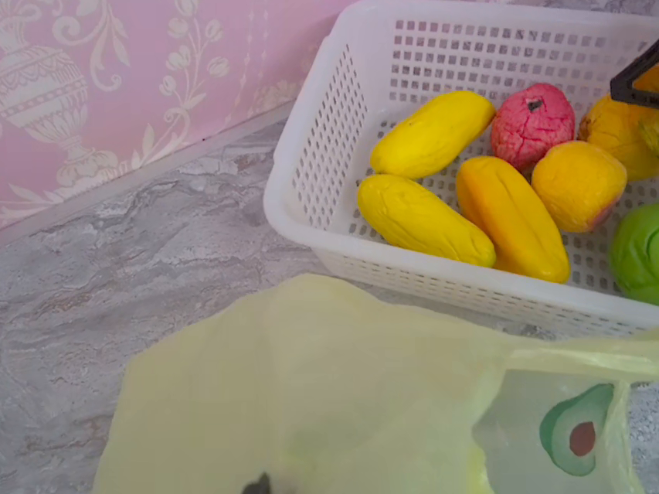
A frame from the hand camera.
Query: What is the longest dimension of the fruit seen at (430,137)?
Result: 11.1 cm
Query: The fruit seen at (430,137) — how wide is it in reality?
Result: 5.2 cm
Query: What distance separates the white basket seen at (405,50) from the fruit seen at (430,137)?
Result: 8.8 cm
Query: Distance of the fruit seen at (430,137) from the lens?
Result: 45.5 cm
